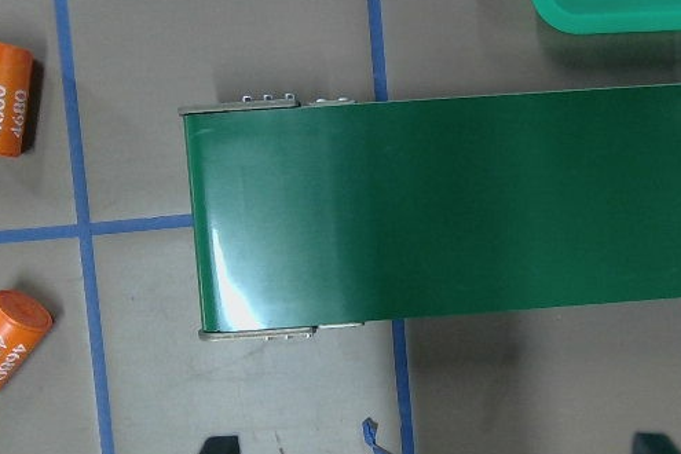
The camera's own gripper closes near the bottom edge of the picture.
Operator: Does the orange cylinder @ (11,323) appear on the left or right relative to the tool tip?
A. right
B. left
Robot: B. left
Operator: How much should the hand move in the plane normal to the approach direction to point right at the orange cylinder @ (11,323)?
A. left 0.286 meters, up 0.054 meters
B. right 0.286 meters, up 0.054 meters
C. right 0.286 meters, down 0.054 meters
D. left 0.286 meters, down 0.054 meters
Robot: D. left 0.286 meters, down 0.054 meters
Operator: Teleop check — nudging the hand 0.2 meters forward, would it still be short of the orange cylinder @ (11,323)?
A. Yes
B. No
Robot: A. Yes
